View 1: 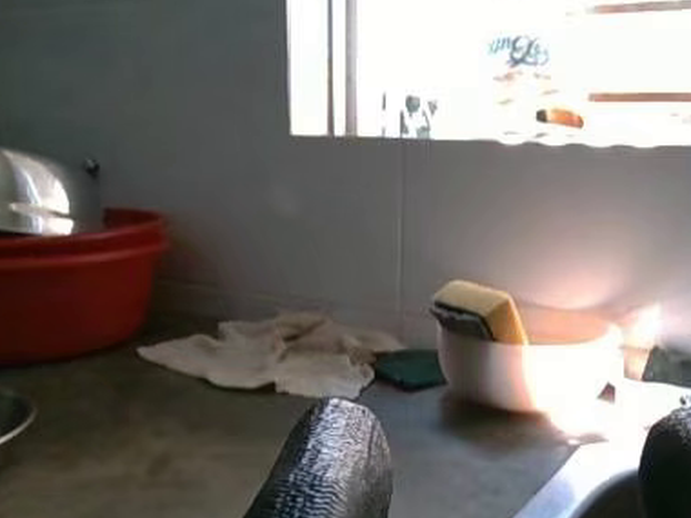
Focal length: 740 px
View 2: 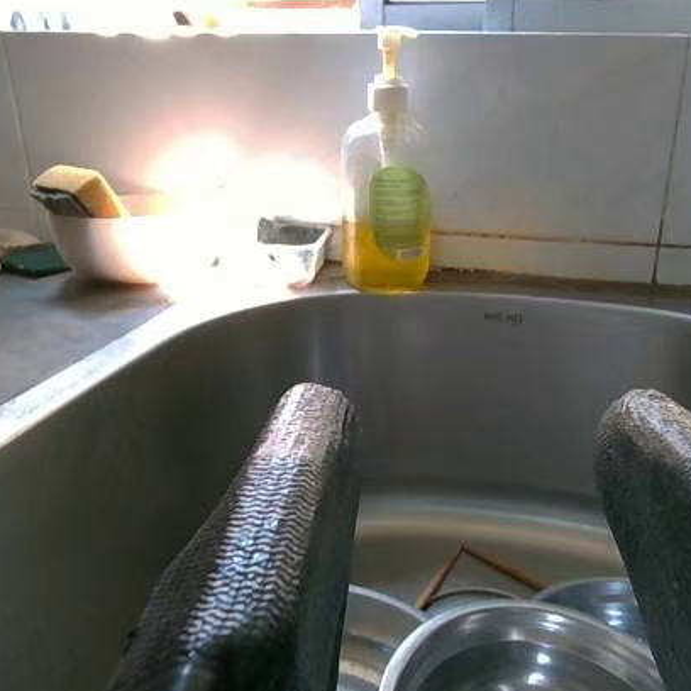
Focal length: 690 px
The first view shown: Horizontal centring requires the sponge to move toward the left.
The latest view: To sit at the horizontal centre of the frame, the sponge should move right.
